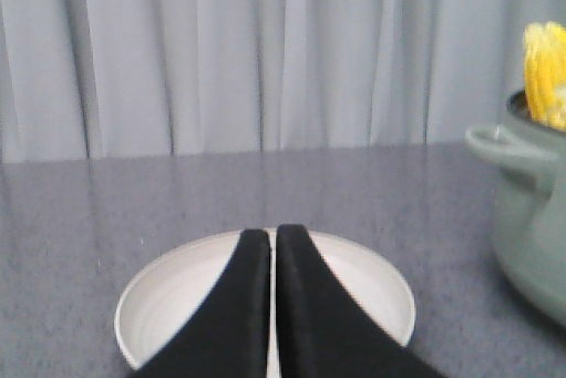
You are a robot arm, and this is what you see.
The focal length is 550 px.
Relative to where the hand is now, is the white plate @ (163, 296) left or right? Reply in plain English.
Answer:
The white plate @ (163, 296) lies to the gripper's left.
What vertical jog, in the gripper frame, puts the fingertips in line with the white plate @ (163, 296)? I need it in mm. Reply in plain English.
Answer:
To bring the jaws onto the white plate @ (163, 296) vertically in the wrist view, the gripper should travel 190mm down.
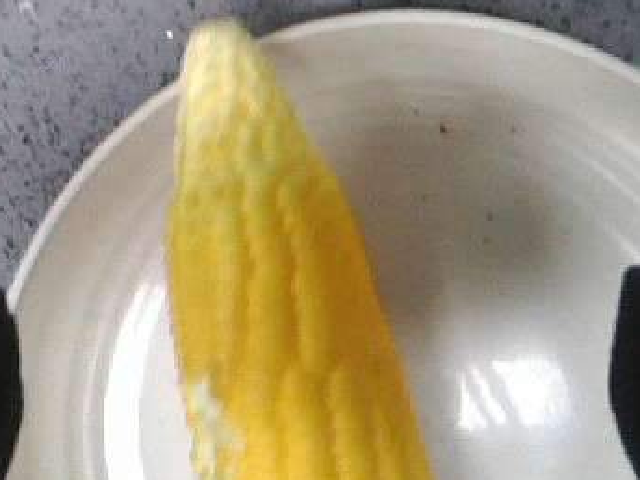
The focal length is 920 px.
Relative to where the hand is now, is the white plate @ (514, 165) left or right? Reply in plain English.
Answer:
The white plate @ (514, 165) lies to the gripper's right.
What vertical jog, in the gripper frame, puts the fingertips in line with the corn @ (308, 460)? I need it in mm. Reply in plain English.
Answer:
To bring the jaws onto the corn @ (308, 460) vertically in the wrist view, the gripper should travel 48mm down.
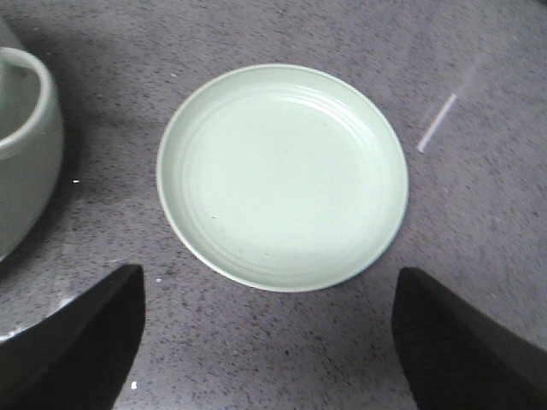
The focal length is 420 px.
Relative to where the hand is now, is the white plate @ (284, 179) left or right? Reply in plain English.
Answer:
The white plate @ (284, 179) lies to the gripper's right.
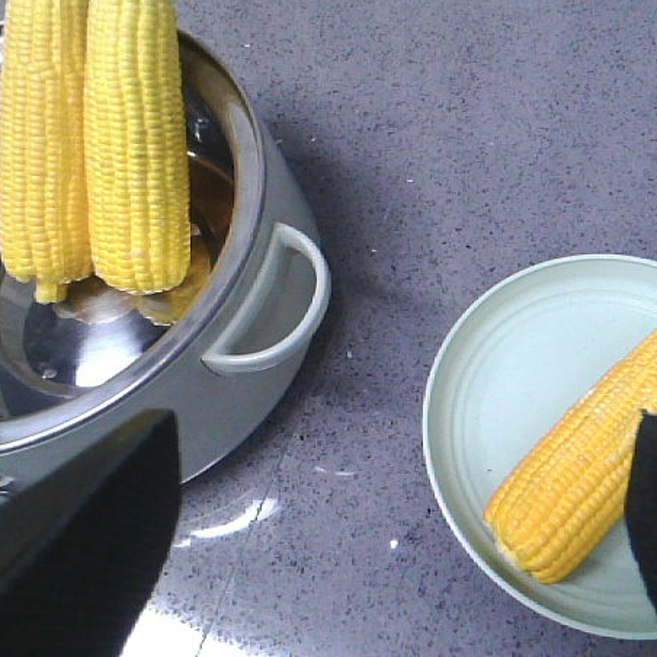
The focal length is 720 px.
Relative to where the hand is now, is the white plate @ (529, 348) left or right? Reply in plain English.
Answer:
The white plate @ (529, 348) lies to the gripper's right.
